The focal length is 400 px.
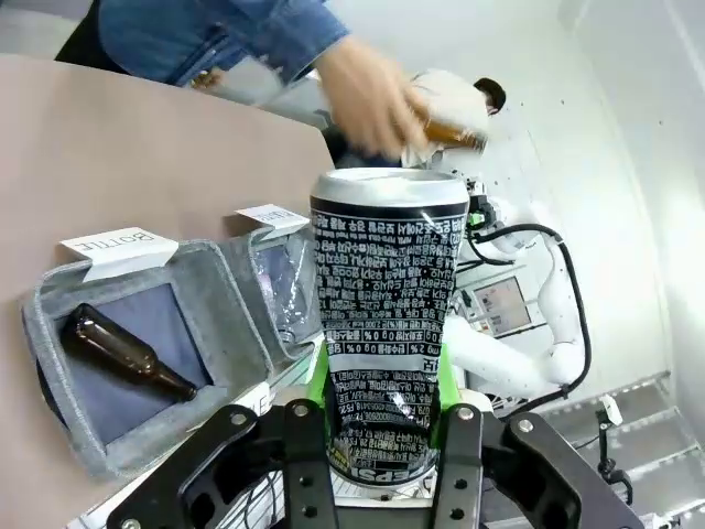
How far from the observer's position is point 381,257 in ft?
0.367

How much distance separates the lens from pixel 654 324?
3.058 meters

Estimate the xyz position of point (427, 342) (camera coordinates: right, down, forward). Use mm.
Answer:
(23, 22, 121)

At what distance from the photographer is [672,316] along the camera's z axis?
276.9 cm

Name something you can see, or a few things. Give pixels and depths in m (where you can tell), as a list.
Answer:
- grey basket [237,304]: 0.547 m
- brown desk [122,153]: 0.536 m
- brown glass bottle [125,351]

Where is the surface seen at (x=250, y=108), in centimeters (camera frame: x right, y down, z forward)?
(-25.5, -40.5, 92.5)

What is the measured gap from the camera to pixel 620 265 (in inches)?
120.63

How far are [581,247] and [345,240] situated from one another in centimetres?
368.8

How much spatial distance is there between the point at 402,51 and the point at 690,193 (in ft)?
8.629

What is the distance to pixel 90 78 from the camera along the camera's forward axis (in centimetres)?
49.5

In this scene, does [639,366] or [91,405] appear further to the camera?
[639,366]

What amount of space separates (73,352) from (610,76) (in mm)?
3503

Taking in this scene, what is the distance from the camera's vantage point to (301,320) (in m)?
0.835

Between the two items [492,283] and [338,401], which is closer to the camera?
[338,401]

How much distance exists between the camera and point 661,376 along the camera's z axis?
10.316 ft

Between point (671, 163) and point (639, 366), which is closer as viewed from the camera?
point (671, 163)

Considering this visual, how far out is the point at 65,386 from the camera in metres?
0.302

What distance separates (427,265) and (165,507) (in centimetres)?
9.4
